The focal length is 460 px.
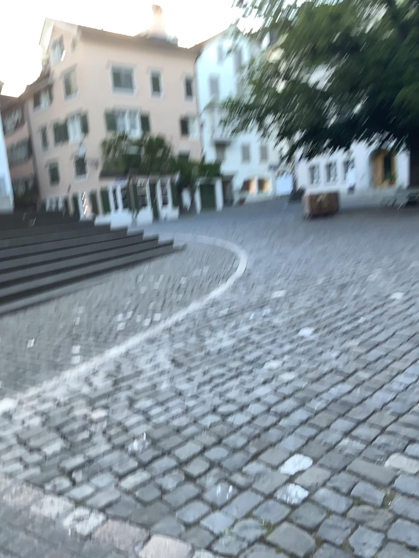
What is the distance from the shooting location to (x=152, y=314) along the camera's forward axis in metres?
4.89

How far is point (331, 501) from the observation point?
197 centimetres

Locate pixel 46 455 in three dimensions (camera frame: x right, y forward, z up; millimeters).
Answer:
(-901, 2566, -1013)

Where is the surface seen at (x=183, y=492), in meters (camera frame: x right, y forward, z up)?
(-0.12, 2.16, -1.02)

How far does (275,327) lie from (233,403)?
150cm

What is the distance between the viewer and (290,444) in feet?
8.05

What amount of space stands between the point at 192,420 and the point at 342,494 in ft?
3.45

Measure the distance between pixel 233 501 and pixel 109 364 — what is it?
6.65 ft

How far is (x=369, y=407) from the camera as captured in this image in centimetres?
273

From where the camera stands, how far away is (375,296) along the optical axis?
4820 millimetres

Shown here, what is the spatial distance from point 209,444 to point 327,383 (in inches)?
40.0

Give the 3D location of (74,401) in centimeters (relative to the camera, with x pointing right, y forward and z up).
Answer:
(-95, 326, -90)

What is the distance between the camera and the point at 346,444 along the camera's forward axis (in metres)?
2.39

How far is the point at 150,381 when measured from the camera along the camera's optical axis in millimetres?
3463

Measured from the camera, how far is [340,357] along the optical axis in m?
3.53

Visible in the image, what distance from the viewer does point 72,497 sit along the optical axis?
7.05 feet

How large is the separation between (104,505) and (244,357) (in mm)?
1860

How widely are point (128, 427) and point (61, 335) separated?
6.56 feet
